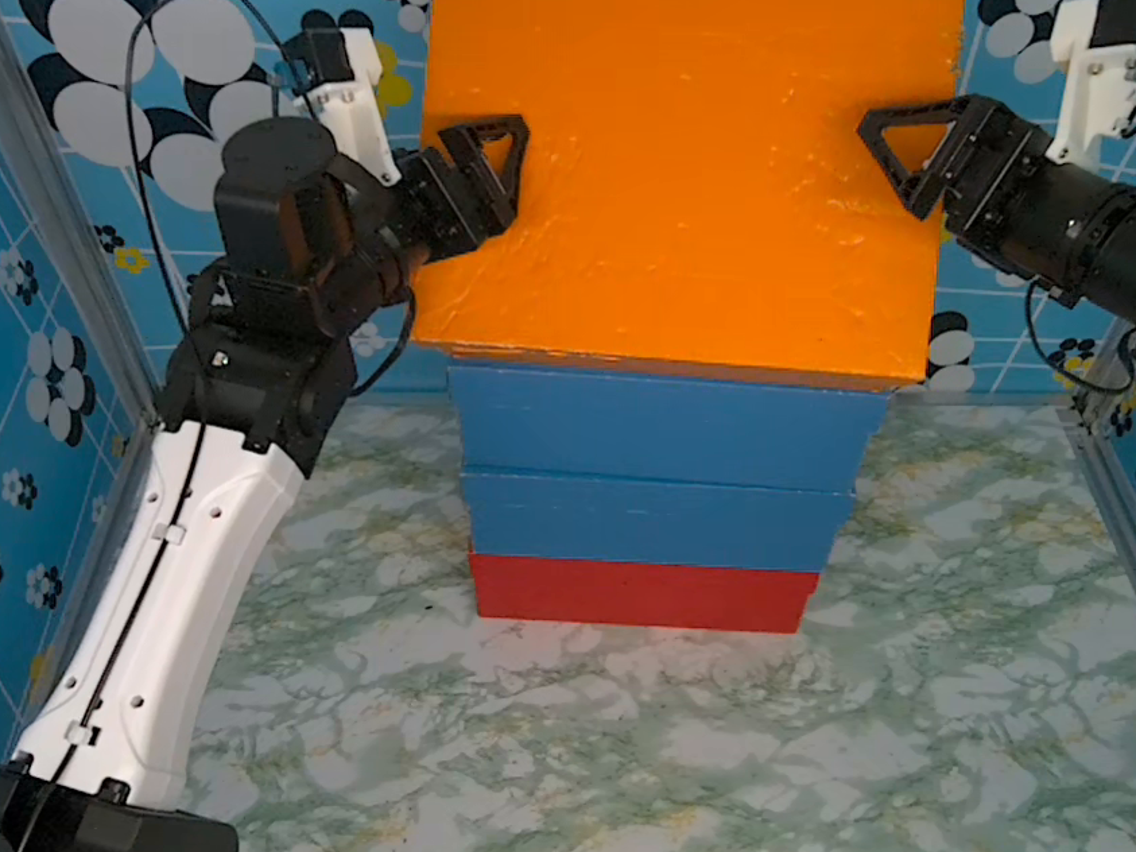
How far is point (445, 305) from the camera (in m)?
0.66
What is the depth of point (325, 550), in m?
1.10
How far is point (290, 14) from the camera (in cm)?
91.5
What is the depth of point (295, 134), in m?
0.50
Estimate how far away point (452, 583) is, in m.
1.06
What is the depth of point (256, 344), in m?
0.51
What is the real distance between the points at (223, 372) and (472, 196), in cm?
18.9
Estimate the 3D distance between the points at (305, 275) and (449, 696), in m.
0.56
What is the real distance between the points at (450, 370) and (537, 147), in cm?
18.8
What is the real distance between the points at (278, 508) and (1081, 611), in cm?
87.4
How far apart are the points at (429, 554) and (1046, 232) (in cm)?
72.2
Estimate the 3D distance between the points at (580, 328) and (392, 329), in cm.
12.8
